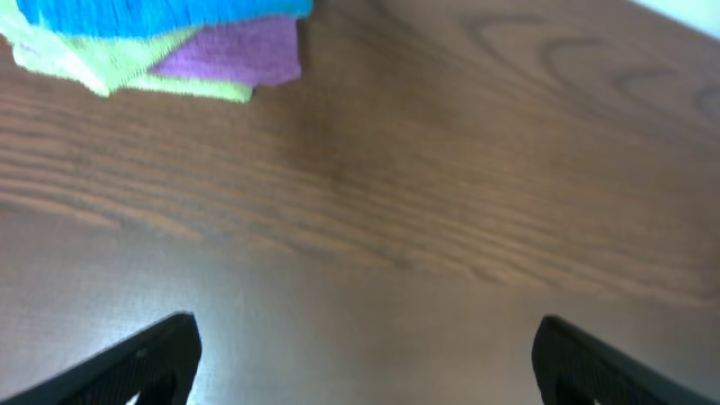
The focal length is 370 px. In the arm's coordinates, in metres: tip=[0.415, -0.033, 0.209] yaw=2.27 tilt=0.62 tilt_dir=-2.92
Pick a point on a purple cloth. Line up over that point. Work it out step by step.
Purple cloth: at (241, 52)
Where the gripper would land: (279, 265)
Offset right in the image ≈ -0.035 m
Offset up in the image ≈ 0.150 m
Image right, in the arm's axes = (cos(yaw), sin(yaw)) = (cos(2.27), sin(2.27)) = (-0.644, 0.765)
Image up, in the arm's axes = (-sin(yaw), cos(yaw)) = (-0.765, -0.644)
Move = offset right · image right + offset up · image up = -0.035 · (-0.644, 0.765) + 0.150 · (-0.765, -0.644) = (-0.092, -0.123) m
Target = tip + move = (0.415, -0.033) + (-0.092, -0.123) = (0.323, -0.156) m
Distance to move = √((-0.092)² + (-0.123)²) = 0.154 m
Lined up already (within 0.02 m)? 0.154 ≥ 0.02, so no
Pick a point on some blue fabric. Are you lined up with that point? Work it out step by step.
Blue fabric: at (101, 18)
Where the gripper would land: (279, 265)
Offset right in the image ≈ -0.100 m
Offset up in the image ≈ 0.130 m
Image right, in the arm's axes = (cos(yaw), sin(yaw)) = (cos(2.27), sin(2.27)) = (-0.644, 0.765)
Image up, in the arm's axes = (-sin(yaw), cos(yaw)) = (-0.765, -0.644)
Move = offset right · image right + offset up · image up = -0.100 · (-0.644, 0.765) + 0.130 · (-0.765, -0.644) = (-0.035, -0.160) m
Target = tip + move = (0.415, -0.033) + (-0.035, -0.160) = (0.380, -0.193) m
Distance to move = √((-0.035)² + (-0.160)²) = 0.164 m
Lined up (within 0.02 m)? 0.164 ≥ 0.02, so no
